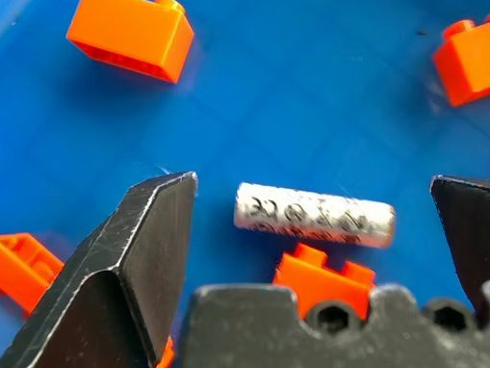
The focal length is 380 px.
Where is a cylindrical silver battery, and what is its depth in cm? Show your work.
Position in the image: (302, 214)
Opposite edges: (236, 204), (394, 227)
Apparent span = √((394 − 236)² + (227 − 204)²) = 160 px
True span ≈ 5.4 cm
Distance from the camera = focal length × true span ÷ apparent span = 380 × 5.4 ÷ 160 = 12.8 cm
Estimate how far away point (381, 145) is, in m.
0.148
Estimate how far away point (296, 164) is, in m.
0.147
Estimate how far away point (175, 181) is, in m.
0.090
